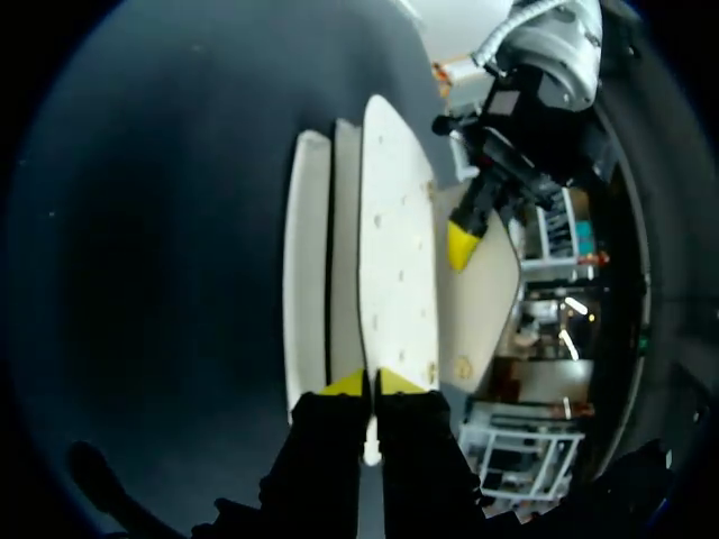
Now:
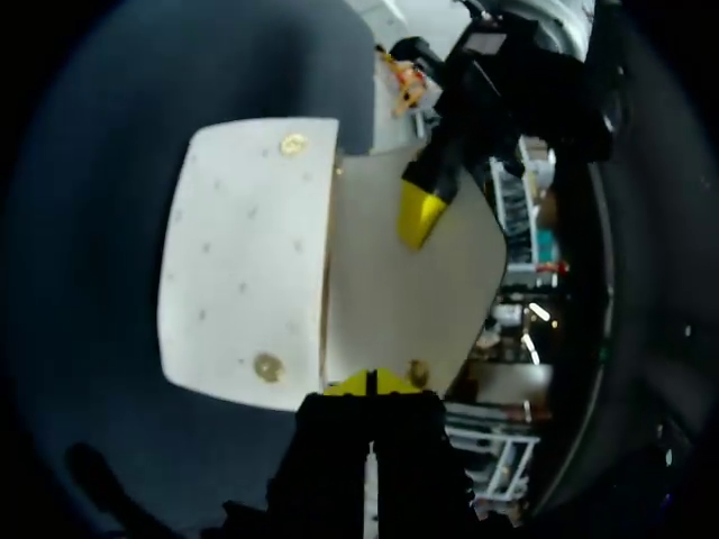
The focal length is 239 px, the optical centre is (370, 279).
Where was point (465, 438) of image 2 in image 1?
[510, 438]
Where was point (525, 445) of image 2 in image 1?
[570, 442]
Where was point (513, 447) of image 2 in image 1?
[559, 445]
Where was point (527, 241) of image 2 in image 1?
[567, 235]
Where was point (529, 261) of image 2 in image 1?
[570, 254]
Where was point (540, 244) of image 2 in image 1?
[580, 236]
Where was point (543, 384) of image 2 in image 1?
[583, 380]
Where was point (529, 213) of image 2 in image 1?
[567, 207]
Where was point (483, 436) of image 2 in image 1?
[528, 435]
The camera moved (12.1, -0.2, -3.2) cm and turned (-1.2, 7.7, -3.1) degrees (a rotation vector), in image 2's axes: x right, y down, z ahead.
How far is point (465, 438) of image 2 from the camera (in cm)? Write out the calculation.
In image 1: (510, 438)
Lens distortion: too large to triangulate
Estimated depth ≈ 252.9 cm
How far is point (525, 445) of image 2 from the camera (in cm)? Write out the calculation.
In image 1: (570, 442)
Lens distortion: too large to triangulate
Estimated depth ≈ 213.5 cm
